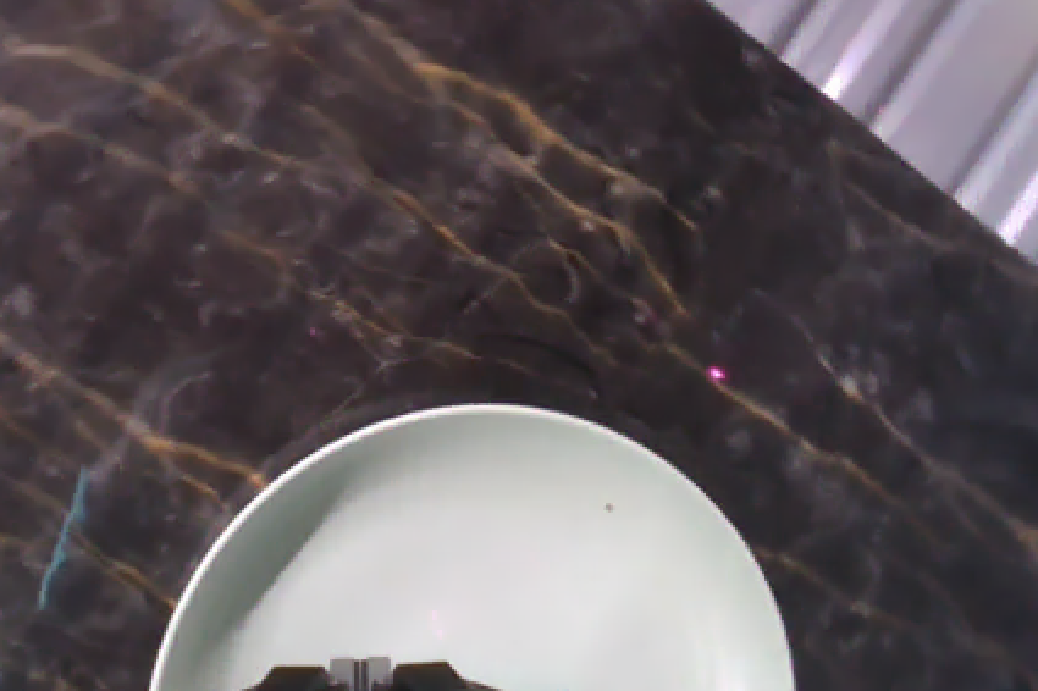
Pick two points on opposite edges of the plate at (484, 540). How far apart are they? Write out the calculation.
True size ~ 17.5 cm
Opposite edges: (215, 546), (784, 638)
Size in the image = sqrt((784 - 215)**2 + (638 - 546)**2) = 576 px
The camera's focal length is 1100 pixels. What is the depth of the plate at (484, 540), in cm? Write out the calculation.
Distance = focal length * true size / size in the image = 1100 * 17.5 / 576 = 33.4 cm
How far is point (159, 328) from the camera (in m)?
0.339
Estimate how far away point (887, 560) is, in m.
0.373
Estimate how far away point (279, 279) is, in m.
0.343
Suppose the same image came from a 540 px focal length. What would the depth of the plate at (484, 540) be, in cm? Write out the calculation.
Distance = focal length * true size / size in the image = 540 * 17.5 / 576 = 16.4 cm
